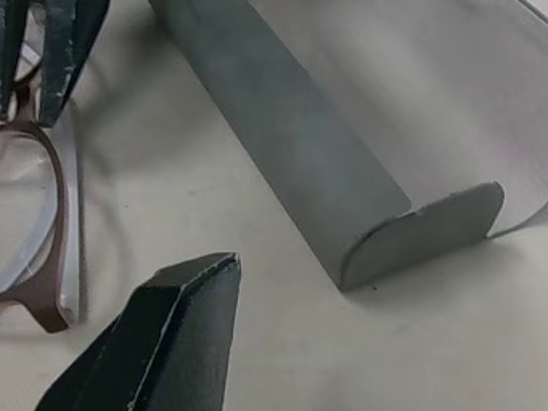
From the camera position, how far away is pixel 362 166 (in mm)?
157

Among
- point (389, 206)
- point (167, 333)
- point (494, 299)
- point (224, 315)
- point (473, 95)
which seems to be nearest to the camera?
point (167, 333)

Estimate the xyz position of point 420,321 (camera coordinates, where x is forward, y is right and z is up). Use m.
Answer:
(0.166, 0.039, -0.031)

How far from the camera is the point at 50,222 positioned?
0.544 feet

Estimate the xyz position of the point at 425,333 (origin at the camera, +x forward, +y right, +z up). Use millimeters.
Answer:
(164, 40, -34)

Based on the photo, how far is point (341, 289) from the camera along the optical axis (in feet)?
0.526

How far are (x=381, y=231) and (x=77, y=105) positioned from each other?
0.108 metres

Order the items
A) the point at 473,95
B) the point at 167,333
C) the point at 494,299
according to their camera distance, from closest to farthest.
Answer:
the point at 167,333 → the point at 494,299 → the point at 473,95

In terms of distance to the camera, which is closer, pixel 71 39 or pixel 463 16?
pixel 71 39

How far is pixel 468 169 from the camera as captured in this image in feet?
0.667

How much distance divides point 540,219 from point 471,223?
1.77 inches

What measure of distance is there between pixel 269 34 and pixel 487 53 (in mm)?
71

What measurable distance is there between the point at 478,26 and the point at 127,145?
0.117 meters

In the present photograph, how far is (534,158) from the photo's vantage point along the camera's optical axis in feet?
0.622

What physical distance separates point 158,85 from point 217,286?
136mm

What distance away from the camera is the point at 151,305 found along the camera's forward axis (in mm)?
77

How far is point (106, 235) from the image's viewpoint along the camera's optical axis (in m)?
0.171

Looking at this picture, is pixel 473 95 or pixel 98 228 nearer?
pixel 98 228

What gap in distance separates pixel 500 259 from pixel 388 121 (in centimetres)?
6.1

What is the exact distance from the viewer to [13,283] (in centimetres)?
15.4

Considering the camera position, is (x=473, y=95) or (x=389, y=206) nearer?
(x=389, y=206)

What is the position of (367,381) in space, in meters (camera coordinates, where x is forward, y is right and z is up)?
(0.152, 0.023, -0.043)

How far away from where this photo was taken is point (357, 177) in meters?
0.155
